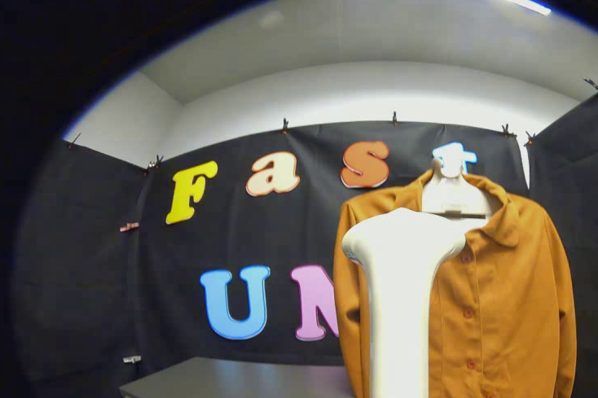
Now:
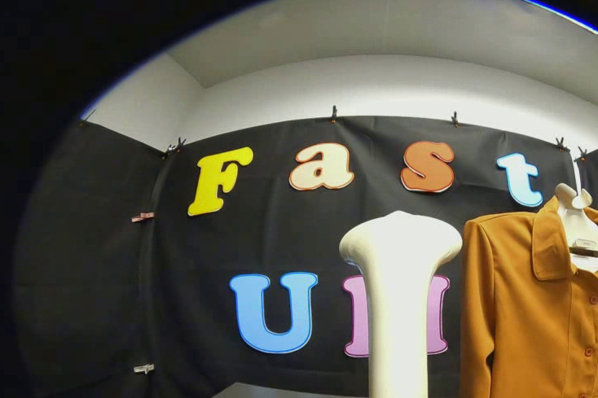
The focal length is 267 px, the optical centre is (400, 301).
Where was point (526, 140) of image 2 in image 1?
[468, 130]
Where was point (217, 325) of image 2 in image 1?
[192, 316]
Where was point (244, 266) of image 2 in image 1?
[211, 264]
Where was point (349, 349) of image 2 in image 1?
[299, 333]
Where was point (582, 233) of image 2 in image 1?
[455, 197]
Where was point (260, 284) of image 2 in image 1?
[224, 278]
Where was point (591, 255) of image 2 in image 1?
[469, 218]
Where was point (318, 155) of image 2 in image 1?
[270, 164]
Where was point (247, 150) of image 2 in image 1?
[212, 164]
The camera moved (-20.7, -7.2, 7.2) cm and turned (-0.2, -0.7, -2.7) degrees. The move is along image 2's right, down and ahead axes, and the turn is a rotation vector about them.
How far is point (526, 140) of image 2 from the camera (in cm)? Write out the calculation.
In image 1: (468, 130)
Lens distortion: too large to triangulate
Depth by eye: about 93.4 cm
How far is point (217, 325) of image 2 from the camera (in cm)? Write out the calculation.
In image 1: (192, 316)
Lens distortion: too large to triangulate
Depth by eye: about 83.4 cm
